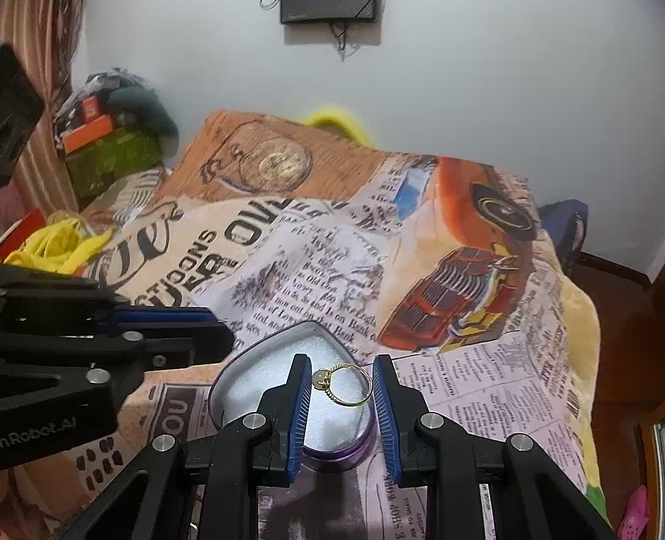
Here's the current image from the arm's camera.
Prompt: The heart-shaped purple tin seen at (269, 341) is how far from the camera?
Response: 7.7 inches

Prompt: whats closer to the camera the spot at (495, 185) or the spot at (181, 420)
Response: The spot at (181, 420)

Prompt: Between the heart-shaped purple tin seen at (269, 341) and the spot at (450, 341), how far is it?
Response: 5.8 inches

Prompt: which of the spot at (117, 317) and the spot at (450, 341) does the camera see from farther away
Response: The spot at (450, 341)

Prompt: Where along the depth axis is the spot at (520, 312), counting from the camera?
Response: 9.9 inches

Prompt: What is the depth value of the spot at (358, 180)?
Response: 21.7 inches

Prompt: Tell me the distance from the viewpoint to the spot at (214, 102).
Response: 49.1 inches

